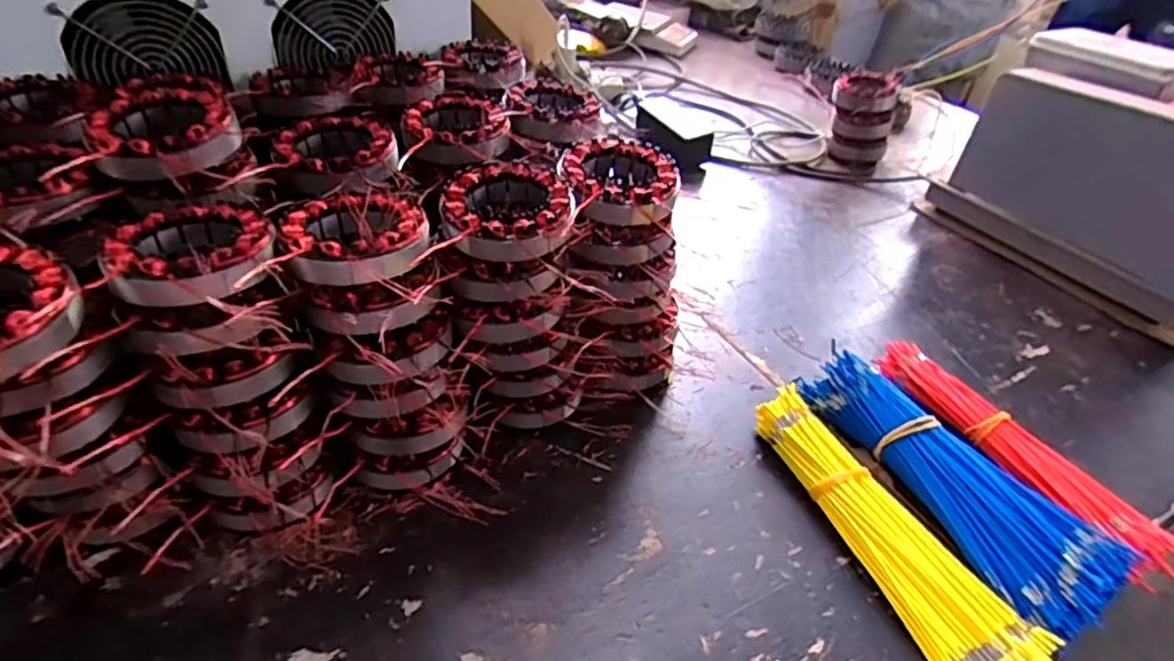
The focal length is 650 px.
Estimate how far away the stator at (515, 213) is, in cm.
43.9
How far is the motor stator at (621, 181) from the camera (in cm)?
47.7
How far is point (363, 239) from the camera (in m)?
0.389
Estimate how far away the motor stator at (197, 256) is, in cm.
37.3
